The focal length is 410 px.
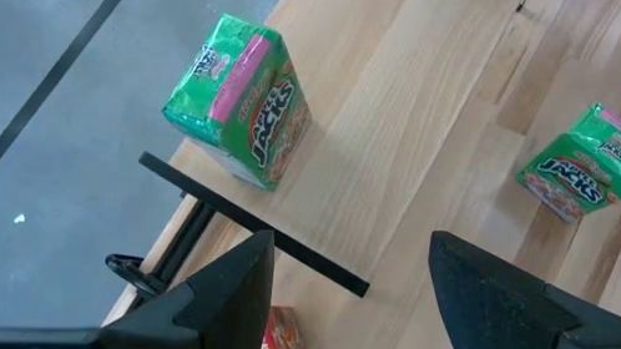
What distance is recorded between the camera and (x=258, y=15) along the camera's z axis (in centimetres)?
161.1

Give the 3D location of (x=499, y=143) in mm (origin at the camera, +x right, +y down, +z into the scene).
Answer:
(218, -35, 460)

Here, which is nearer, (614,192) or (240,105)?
(240,105)

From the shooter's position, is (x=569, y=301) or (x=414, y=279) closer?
(x=569, y=301)

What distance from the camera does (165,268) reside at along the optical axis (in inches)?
18.24

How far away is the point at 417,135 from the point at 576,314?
0.27m

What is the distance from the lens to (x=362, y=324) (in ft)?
1.40

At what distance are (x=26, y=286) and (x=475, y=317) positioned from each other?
1.76 meters

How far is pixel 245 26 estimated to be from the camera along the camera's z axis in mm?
228

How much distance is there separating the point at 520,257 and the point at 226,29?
37.3 cm

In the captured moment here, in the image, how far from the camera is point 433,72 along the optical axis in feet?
1.11

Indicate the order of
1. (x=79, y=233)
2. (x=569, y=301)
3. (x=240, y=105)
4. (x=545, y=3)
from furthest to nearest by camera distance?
(x=79, y=233)
(x=545, y=3)
(x=240, y=105)
(x=569, y=301)

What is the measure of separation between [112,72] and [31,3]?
59.5cm

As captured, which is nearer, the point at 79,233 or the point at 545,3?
the point at 545,3

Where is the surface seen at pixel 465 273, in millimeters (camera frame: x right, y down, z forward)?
(33, 21, 83)

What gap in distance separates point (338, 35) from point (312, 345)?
1.035 feet

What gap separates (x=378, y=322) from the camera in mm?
424

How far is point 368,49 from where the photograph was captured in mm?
353

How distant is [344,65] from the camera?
352mm

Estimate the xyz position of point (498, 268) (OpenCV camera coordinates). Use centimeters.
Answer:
(3.8, 1.9, 8.0)

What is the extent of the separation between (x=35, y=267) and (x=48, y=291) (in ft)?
0.35

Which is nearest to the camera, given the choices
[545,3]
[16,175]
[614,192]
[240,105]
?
[240,105]

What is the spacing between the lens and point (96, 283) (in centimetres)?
140.3
